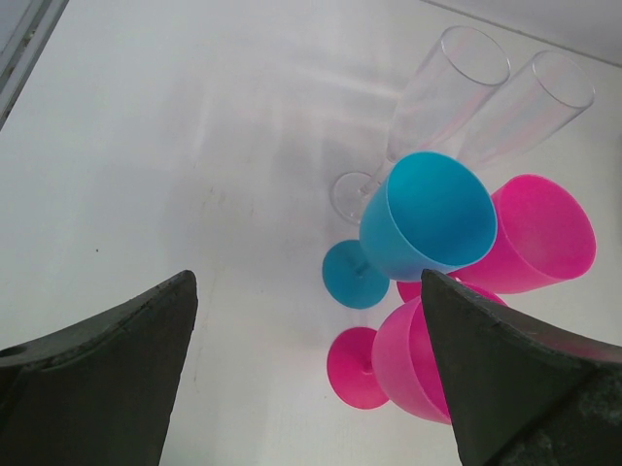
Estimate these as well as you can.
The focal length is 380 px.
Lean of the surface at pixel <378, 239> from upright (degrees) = 6°
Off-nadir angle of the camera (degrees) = 27°
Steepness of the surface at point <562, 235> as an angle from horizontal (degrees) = 70°
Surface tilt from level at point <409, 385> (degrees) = 89°
